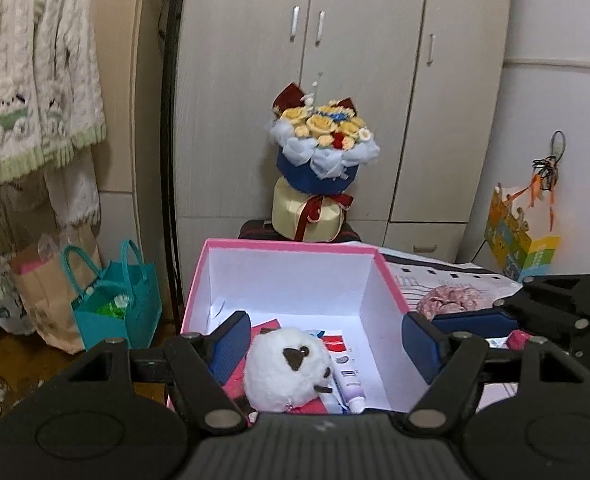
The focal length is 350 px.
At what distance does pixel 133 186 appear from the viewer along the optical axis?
1.100 meters

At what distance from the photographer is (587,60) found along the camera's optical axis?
596 mm

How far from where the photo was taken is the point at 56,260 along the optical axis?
33.05 inches

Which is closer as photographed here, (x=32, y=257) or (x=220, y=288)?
(x=220, y=288)

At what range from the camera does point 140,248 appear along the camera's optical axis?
47.38 inches

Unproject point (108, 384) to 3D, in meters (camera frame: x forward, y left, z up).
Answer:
(0.066, 0.043, -0.033)

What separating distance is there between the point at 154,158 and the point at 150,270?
424 millimetres

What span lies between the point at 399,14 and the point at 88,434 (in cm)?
112.4

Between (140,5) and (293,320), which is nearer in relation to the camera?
(293,320)

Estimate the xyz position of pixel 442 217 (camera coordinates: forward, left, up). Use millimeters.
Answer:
(1202, -539, 84)

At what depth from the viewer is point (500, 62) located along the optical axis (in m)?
0.945

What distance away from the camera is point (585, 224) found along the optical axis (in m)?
0.664

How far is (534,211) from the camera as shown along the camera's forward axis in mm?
784

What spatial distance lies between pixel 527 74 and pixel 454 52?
26.9 centimetres

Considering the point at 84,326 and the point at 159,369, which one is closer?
the point at 159,369

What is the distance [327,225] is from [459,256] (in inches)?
29.51

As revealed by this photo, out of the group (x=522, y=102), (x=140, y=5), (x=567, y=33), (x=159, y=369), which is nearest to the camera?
(x=159, y=369)

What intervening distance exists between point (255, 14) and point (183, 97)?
1.006 feet

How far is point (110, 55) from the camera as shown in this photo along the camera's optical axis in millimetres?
874

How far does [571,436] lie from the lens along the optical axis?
0.041 metres

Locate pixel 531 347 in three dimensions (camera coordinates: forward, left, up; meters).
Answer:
(0.083, -0.070, -0.033)

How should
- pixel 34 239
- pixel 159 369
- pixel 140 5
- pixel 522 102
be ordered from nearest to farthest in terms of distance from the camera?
pixel 159 369
pixel 140 5
pixel 522 102
pixel 34 239

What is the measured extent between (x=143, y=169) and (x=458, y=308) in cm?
108.0
